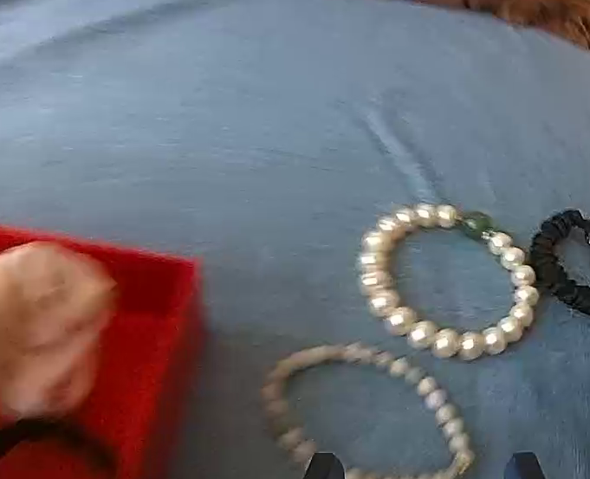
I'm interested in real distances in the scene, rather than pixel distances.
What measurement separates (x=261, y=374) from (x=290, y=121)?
0.431 ft

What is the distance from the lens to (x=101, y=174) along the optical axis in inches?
9.08

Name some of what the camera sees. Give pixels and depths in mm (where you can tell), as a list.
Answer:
- small pearl bracelet (431, 396)
- large pearl bracelet (457, 346)
- red tray (171, 348): 139 mm
- black bracelet (543, 270)

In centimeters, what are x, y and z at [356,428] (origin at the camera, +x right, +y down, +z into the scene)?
(1.8, 5.9, 16.0)

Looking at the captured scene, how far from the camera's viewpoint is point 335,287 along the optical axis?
7.67 inches

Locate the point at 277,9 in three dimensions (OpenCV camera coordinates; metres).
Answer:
(-0.019, -0.155, 0.338)

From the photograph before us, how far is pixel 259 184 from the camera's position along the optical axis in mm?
227

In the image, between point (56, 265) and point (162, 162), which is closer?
point (56, 265)

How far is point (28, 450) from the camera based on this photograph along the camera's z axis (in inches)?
5.70

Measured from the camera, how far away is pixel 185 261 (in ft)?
0.512

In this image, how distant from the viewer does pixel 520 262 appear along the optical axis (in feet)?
0.653

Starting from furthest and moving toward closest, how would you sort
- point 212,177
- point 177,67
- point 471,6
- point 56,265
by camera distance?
point 471,6, point 177,67, point 212,177, point 56,265

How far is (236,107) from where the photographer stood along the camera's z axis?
0.262m

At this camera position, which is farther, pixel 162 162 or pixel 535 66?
pixel 535 66

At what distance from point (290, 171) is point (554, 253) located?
11.8 cm

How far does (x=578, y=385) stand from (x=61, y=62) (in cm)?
31.9

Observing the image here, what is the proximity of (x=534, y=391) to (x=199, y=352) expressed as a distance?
0.388 feet

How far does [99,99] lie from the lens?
0.267 metres
